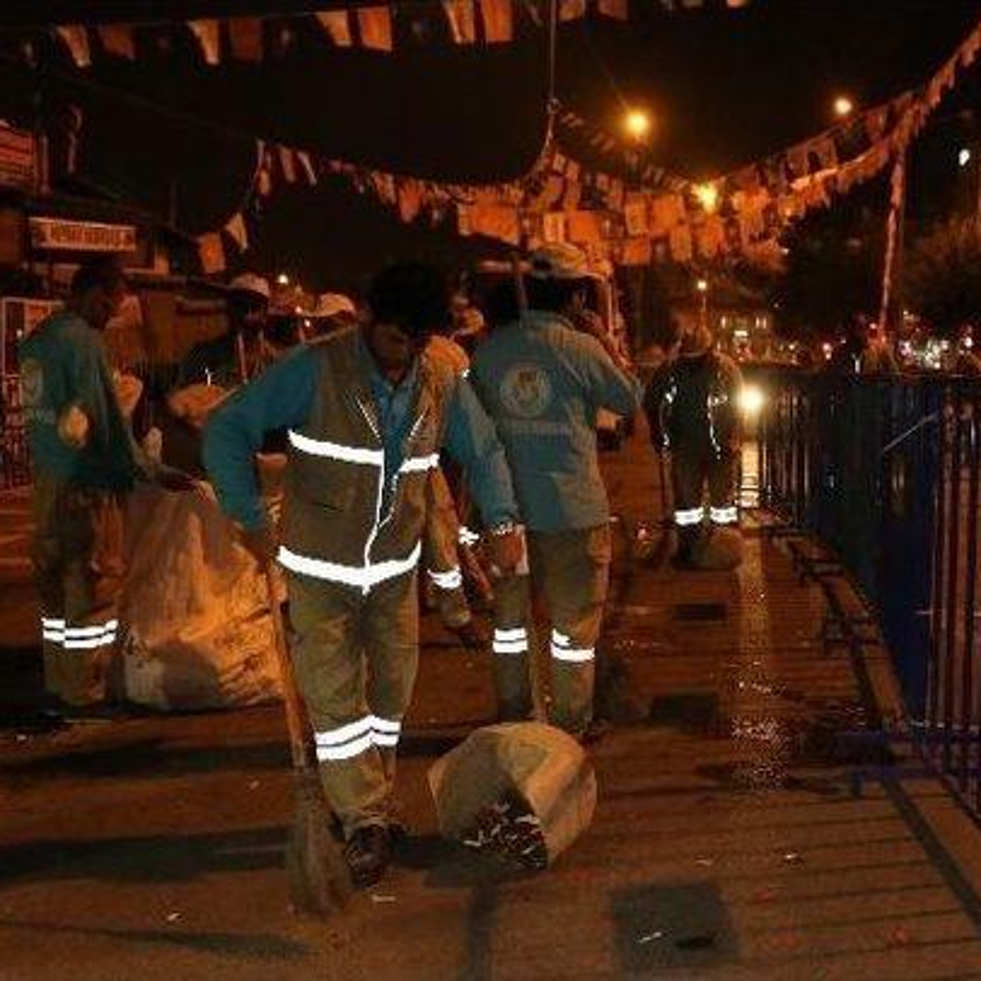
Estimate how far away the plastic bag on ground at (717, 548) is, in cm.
1064.8
